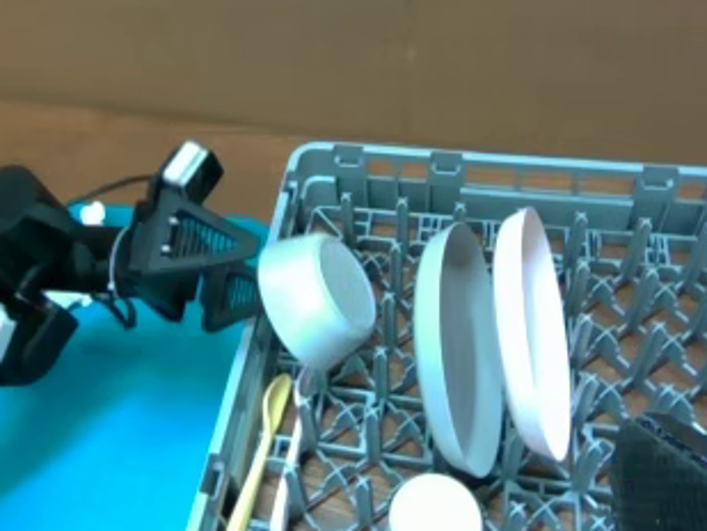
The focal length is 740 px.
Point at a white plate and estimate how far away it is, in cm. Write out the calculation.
Pixel: (445, 333)
Opposite edges: (445, 229), (467, 473)
Span in pixels = √((467 - 445)² + (473 - 229)²) = 245 px
True span ≈ 16.8 cm
Depth = focal length · true span / span in pixels = 740 · 16.8 / 245 = 50.7 cm
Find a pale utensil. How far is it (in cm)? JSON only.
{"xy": [277, 390], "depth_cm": 63.4}
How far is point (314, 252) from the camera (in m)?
0.608
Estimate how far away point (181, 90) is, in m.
0.927
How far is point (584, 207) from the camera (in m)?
0.698
